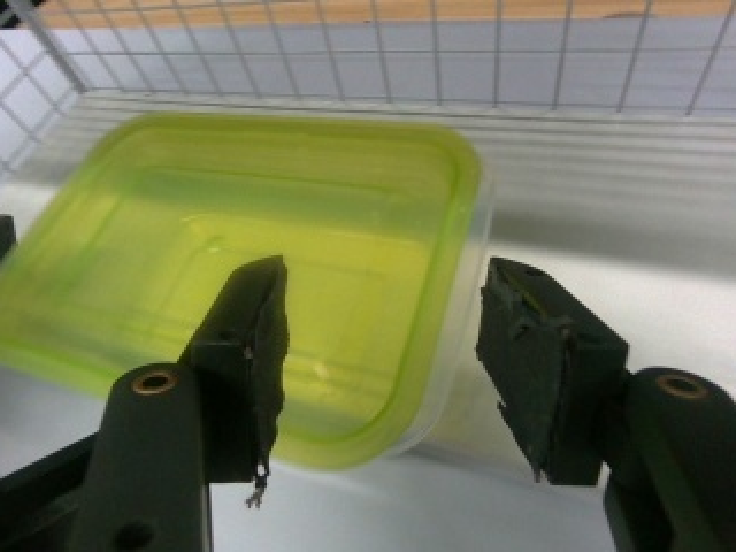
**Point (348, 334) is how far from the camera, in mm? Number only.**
182

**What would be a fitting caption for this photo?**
A robot gripper reaches toward a lidded plastic container beside a wire mesh panel.

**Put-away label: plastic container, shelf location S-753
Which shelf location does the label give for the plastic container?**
S-753

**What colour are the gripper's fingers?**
Black

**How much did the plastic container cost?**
The photo can't tell us.

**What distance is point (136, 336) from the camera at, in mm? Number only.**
192

